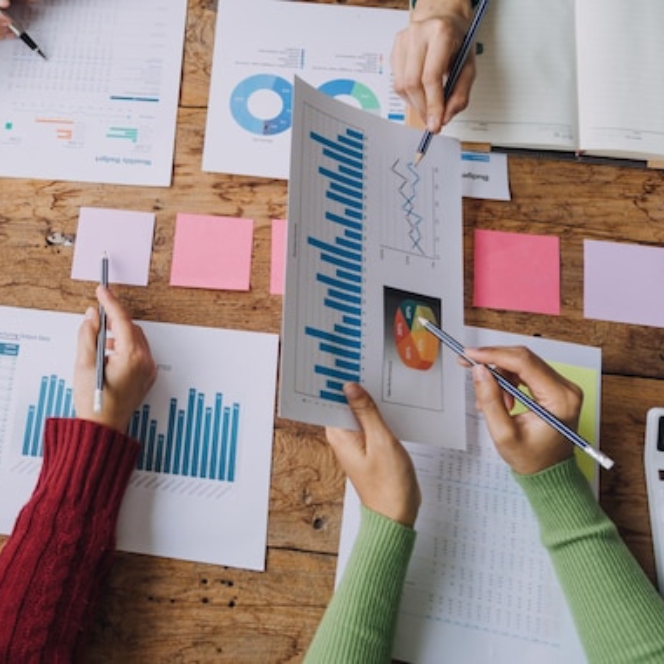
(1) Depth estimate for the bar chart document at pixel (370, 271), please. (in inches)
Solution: Approximately 31.0 in.
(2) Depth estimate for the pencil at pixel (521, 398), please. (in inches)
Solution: Approximately 28.8 in.
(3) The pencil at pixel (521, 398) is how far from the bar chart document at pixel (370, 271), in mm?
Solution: Estimated: 154 mm.
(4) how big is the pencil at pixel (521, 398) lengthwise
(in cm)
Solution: Around 17.9 cm long.
